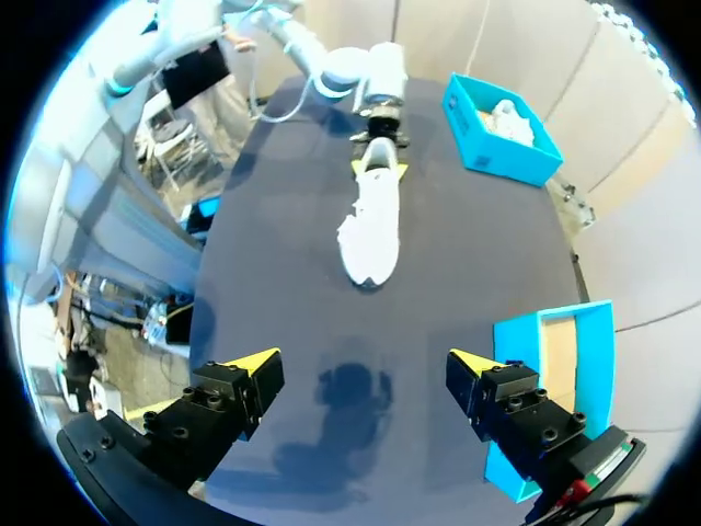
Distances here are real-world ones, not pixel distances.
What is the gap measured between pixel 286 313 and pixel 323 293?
0.082 meters

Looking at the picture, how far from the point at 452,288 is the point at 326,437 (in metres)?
0.381

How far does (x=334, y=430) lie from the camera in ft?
1.133

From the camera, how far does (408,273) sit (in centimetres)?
44.6

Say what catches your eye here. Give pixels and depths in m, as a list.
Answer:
- table (362, 362): 0.390 m
- sneaker (371, 226): 0.390 m

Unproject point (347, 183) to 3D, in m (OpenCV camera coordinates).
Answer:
(-0.042, -0.200, 0.510)

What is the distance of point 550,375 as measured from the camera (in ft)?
1.216

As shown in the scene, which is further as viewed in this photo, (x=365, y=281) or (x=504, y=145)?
(x=504, y=145)

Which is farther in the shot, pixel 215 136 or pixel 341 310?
pixel 215 136

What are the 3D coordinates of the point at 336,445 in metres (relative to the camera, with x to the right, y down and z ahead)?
(-0.054, 0.326, 0.334)

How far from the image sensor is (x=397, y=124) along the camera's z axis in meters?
0.413

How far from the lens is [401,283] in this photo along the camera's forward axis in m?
0.439

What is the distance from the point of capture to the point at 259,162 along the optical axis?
53.1cm

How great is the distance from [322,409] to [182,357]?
1.304 meters

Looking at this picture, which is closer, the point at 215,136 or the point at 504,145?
the point at 504,145

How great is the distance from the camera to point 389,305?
1.396 ft

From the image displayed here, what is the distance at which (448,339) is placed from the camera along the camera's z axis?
16.04 inches

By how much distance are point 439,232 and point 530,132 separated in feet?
1.660
